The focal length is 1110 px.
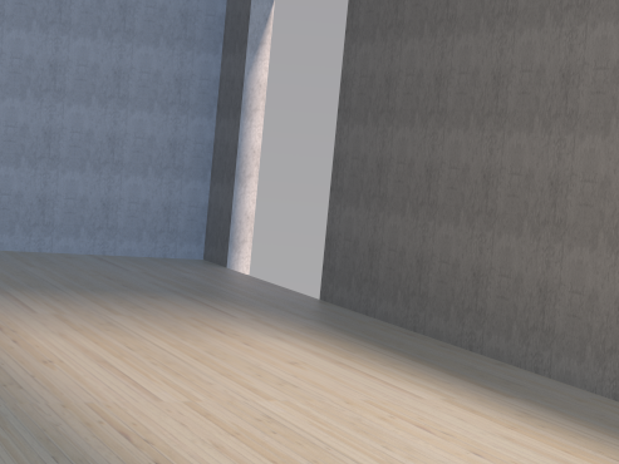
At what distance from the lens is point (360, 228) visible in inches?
265

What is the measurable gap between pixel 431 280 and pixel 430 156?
676mm

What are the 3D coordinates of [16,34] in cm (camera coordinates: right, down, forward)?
(-212, -143, 788)

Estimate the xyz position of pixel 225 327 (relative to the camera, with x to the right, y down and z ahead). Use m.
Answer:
(-0.43, 0.49, 5.67)

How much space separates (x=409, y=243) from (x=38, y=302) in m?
2.07

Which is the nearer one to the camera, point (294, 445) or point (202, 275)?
point (294, 445)

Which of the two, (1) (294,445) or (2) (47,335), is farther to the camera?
(2) (47,335)

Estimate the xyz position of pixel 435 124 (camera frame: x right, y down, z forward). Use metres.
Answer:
(0.68, -0.58, 6.12)

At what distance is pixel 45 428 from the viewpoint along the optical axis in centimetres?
344

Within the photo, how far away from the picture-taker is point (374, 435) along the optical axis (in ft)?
12.5

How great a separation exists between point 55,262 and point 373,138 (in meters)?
2.46

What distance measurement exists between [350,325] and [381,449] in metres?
2.55

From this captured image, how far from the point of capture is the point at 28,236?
8082mm

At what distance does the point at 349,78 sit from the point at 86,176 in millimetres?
2387

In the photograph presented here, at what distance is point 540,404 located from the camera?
465cm

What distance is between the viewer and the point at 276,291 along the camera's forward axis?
7.30 meters

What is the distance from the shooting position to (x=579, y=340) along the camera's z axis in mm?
5092

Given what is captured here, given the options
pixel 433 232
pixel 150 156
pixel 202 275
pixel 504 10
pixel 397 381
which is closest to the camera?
pixel 397 381

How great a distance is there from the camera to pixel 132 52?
831cm

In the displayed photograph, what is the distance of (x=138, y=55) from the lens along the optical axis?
8334 millimetres

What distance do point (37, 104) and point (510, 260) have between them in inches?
158

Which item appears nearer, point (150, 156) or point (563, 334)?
point (563, 334)

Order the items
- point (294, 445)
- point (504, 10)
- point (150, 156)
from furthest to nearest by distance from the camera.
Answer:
point (150, 156) > point (504, 10) > point (294, 445)
